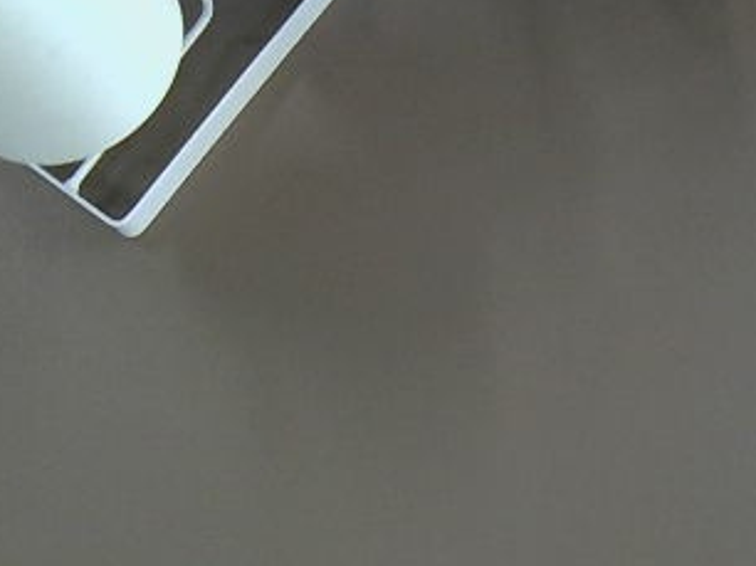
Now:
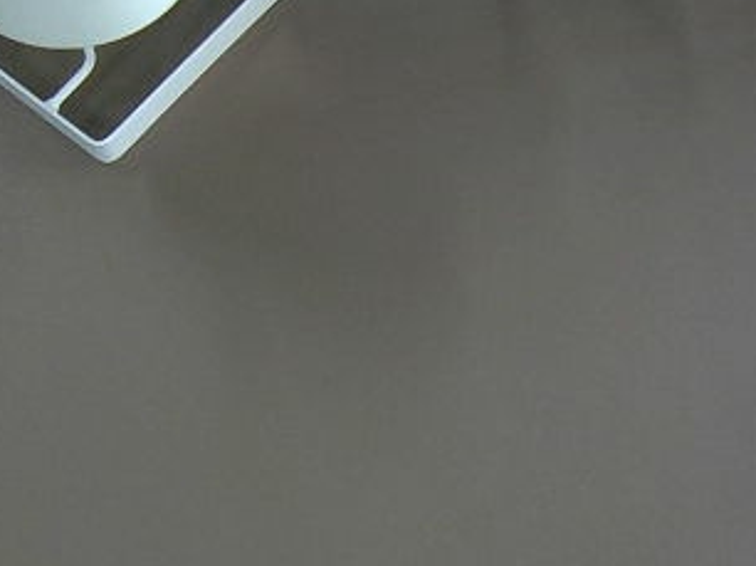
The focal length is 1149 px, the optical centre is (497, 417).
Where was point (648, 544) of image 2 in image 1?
out of view
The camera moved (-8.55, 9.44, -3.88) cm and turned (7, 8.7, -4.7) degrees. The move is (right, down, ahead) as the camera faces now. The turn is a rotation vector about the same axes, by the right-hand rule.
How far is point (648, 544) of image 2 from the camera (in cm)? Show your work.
Same point in image 1: out of view, so can't triangulate
Estimated depth ≈ 39.9 cm
